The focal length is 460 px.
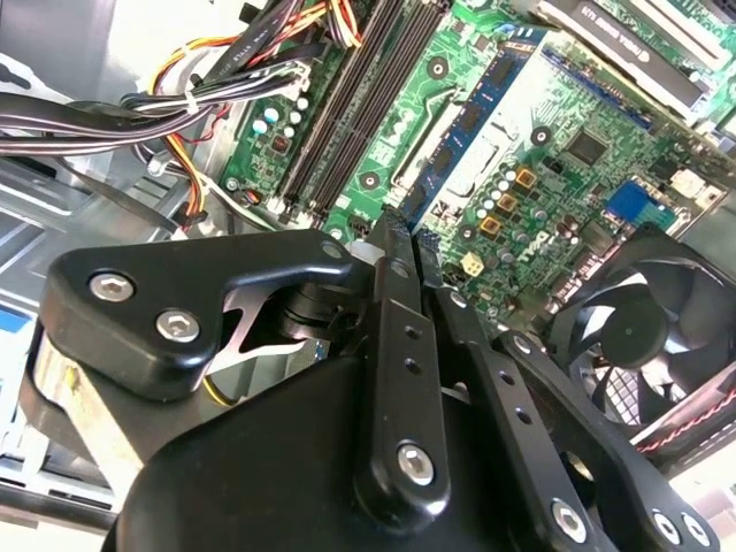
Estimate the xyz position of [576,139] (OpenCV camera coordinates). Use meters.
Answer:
(0.126, -0.080, 0.271)

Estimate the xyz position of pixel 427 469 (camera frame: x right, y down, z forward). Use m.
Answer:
(0.008, 0.027, 0.063)

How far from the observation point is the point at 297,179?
0.895 feet

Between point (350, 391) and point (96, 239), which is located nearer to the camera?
point (350, 391)

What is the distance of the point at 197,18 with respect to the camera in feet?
0.827

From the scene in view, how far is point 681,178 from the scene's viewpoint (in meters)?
0.262

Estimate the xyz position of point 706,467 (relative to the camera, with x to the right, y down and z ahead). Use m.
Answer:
(0.144, 0.082, 0.191)

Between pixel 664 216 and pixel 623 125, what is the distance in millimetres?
59

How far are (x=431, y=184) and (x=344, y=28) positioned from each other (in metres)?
0.075

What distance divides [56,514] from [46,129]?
164 mm

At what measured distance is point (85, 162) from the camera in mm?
218

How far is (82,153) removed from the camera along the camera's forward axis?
7.51 inches

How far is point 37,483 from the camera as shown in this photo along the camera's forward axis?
19.5 cm

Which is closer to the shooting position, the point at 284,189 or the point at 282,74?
the point at 282,74

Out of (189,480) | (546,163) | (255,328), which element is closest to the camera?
(189,480)

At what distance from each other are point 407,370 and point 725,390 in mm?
172

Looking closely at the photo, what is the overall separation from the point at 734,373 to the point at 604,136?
0.153 metres

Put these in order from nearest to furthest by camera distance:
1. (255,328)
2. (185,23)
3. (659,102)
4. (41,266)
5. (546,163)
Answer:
(255,328) → (41,266) → (659,102) → (185,23) → (546,163)

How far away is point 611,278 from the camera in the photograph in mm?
257

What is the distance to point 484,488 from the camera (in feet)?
0.239

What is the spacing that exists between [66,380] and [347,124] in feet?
0.710

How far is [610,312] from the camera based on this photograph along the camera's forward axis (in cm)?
25.5

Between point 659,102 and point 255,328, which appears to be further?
point 659,102
